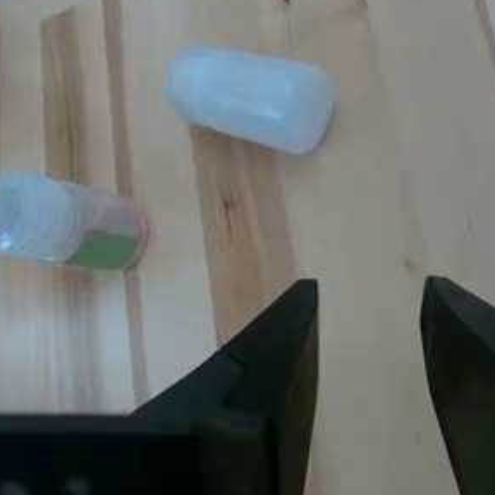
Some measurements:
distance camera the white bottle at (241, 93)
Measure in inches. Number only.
8.2

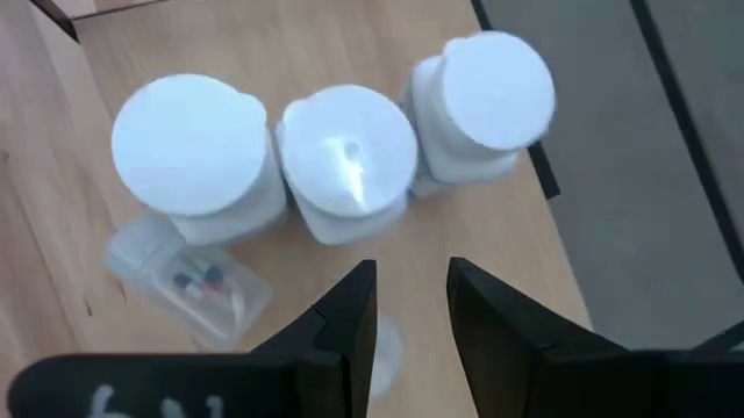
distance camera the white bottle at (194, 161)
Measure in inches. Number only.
3.9

